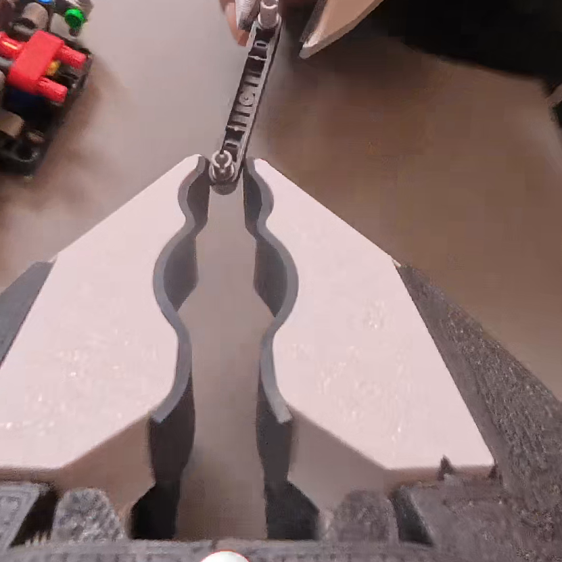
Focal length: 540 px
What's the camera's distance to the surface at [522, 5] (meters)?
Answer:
0.344
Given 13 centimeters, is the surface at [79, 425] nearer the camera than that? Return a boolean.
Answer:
true
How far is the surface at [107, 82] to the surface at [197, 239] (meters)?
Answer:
0.070
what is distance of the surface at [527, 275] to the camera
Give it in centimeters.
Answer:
27.6
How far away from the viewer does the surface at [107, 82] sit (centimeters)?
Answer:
19.3
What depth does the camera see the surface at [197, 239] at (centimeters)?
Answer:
18.9
